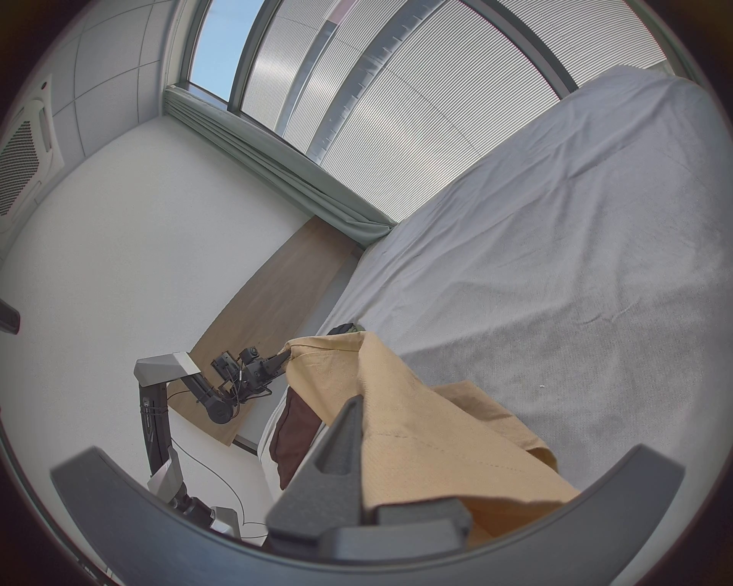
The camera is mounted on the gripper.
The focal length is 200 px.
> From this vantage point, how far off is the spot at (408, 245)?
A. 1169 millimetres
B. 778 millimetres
B. 778 millimetres
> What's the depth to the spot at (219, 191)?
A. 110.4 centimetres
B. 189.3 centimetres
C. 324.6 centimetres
A. 110.4 centimetres
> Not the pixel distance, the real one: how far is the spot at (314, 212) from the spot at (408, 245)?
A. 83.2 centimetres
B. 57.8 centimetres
A. 83.2 centimetres
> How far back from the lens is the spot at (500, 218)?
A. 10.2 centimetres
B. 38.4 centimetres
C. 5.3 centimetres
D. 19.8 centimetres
B. 38.4 centimetres
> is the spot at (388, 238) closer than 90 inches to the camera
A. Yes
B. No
A. Yes
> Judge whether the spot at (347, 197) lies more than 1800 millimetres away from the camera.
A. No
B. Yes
A. No
